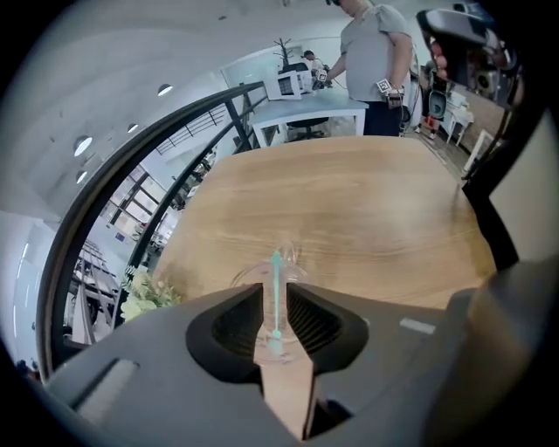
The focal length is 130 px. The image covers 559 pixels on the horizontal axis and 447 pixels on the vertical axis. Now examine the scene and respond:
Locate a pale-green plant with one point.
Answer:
(144,292)

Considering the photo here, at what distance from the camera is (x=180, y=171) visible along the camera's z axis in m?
6.395

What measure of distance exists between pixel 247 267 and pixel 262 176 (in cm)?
24.2

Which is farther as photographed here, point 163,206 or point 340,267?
point 163,206

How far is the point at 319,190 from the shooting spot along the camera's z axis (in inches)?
10.48

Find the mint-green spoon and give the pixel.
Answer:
[276,266]

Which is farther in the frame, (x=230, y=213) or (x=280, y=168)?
(x=280, y=168)

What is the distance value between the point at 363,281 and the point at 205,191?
0.470 metres

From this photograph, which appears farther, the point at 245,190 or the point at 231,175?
the point at 231,175

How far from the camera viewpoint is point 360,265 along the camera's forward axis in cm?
17.0

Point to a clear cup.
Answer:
(244, 276)

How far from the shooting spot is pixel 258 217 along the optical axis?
0.271 m

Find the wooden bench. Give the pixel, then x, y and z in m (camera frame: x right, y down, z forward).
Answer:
(367,209), at (0.165, -0.023, 0.213)

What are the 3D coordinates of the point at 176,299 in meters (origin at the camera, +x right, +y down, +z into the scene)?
(-0.185, 0.142, 0.189)

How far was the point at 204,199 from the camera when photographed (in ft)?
1.231

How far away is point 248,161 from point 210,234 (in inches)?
10.99

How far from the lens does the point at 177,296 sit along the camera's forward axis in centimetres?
19.7

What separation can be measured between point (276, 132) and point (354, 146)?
7.955 ft

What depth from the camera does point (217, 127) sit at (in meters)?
4.911

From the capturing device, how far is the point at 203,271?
23.3cm

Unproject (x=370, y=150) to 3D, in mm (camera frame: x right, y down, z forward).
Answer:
(262, -202, 297)
